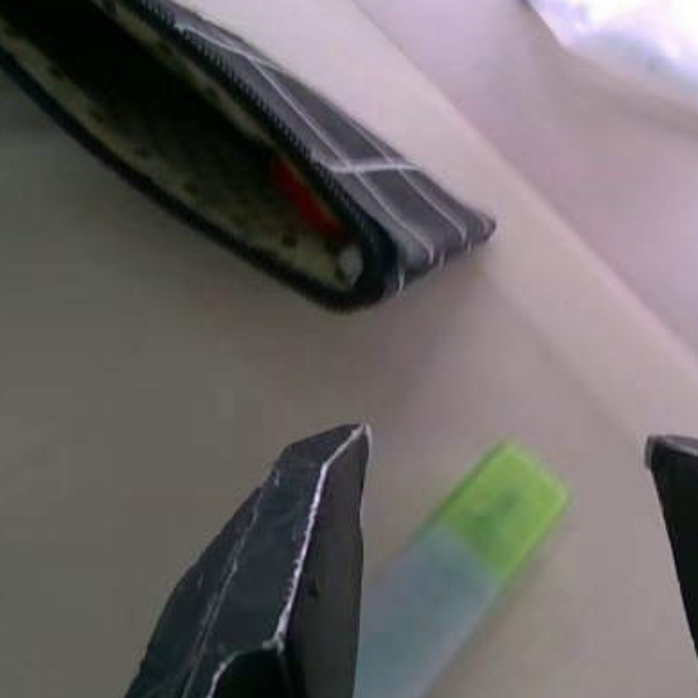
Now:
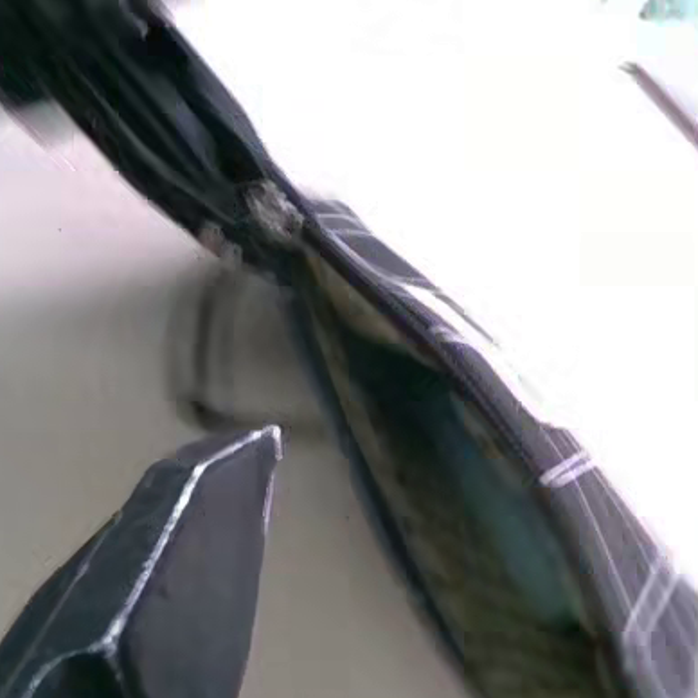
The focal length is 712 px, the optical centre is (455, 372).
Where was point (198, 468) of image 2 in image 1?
on the gripper
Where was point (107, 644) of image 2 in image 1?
on the gripper
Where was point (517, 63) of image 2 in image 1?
out of view
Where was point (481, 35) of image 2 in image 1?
out of view
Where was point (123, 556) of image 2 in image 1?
on the gripper
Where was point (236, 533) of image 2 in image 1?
on the gripper
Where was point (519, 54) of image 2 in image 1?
out of view
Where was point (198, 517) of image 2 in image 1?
on the gripper
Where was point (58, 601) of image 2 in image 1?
on the gripper
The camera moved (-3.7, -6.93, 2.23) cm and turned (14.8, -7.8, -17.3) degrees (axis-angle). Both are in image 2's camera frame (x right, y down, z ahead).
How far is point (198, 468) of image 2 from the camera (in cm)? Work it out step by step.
Match in image 1: it moves with the camera, so can't triangulate
Depth ≈ 7.8 cm
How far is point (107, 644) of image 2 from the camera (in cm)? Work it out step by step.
Match in image 1: it moves with the camera, so can't triangulate
Depth ≈ 5.8 cm
